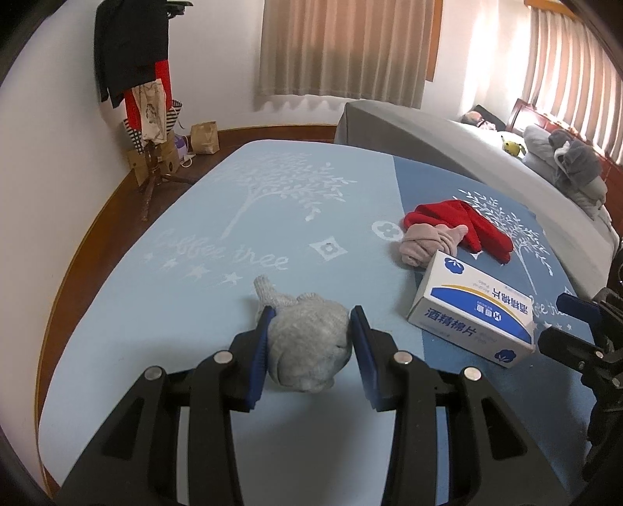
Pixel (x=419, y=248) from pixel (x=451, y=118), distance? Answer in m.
2.931 meters
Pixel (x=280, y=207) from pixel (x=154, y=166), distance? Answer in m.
1.250 meters
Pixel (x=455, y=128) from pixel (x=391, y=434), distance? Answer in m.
1.683 meters
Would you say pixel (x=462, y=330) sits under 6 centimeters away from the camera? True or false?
False
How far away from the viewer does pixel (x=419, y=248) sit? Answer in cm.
18.4 centimeters
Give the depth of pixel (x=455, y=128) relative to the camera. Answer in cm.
119.5 centimeters
